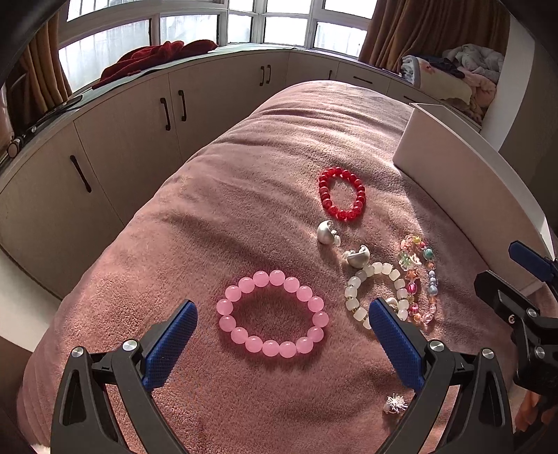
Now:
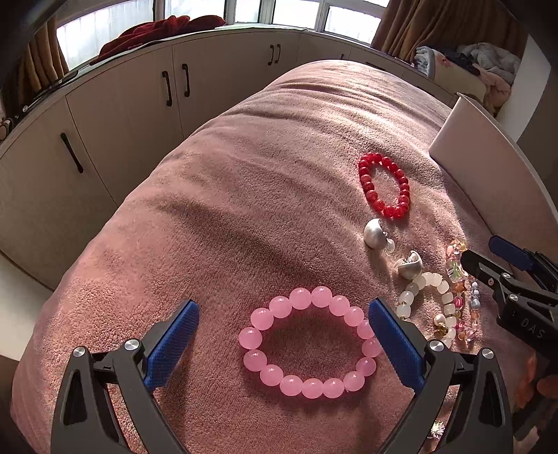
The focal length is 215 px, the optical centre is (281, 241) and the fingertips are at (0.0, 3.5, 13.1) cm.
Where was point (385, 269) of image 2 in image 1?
[335, 259]
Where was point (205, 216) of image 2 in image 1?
[196, 224]
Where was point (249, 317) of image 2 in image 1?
[224, 292]
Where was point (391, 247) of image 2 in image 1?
[338, 241]
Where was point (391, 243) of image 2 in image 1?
[337, 238]
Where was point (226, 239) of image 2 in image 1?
[211, 240]
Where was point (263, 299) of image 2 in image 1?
[235, 280]
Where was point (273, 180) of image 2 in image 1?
[246, 196]
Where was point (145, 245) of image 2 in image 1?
[152, 246]
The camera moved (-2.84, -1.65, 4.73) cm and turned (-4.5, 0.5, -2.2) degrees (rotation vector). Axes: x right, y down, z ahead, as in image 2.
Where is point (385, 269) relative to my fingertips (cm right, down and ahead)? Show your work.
Same point in image 1: (335, 259)
Lens distortion: too large to triangulate
Depth ≈ 13.6 cm
Right of the camera ≈ 7.2 cm
Down from the camera ≈ 1.9 cm
From the fingertips = (right, down, depth) − fingertips = (7.2, 1.9, 13.6) − (0.0, 3.5, 13.1) = (7.2, -1.6, 0.5) cm
Would closing now pinch that exact spot? no
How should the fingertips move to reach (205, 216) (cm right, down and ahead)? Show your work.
Same point in image 1: (196, 224)
Lens distortion: small
With the camera's turn undone = (196, 224) rotated by (4.5, -0.5, 2.2) degrees = (194, 203)
Parallax in y = 203 − 216 = -13 px
Pixels from centre = 203 − 241 = -38 px
Depth = (focal length × move down − pixels from centre × move ahead) ÷ parallax = (215 × (-1.65) − (-38) × 4.73) ÷ (-13) = (-354.75 − (-179.74)) ÷ (-13) = -175.01 ÷ (-13) = 13.5 cm
Right of the camera ≈ -5.0 cm
Down from the camera ≈ -1.6 cm
From the fingertips = (right, down, depth) − fingertips = (-5.0, -1.6, 13.5) − (0.0, 3.5, 13.1) = (-5.0, -5.1, 0.4) cm
Would closing now pinch that exact spot? no
